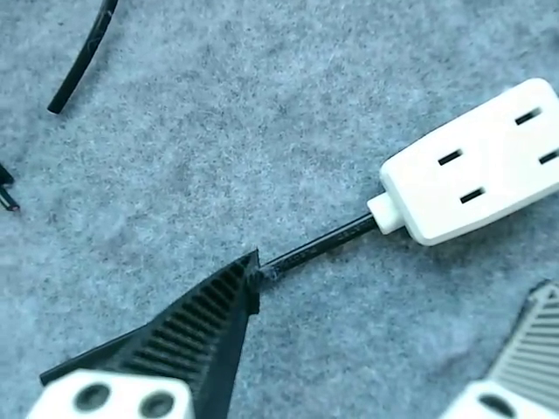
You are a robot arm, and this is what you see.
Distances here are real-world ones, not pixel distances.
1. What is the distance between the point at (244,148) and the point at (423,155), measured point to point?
About 59 mm.
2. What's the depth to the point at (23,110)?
Maybe 150 mm.
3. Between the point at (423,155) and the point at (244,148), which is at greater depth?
Looks like the point at (244,148).
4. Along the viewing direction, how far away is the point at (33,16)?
The point at (33,16) sits about 151 mm away.
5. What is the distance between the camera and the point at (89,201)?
The depth is 144 mm.
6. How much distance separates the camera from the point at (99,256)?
142 mm.
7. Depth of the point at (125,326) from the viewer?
Somewhere near 140 mm.
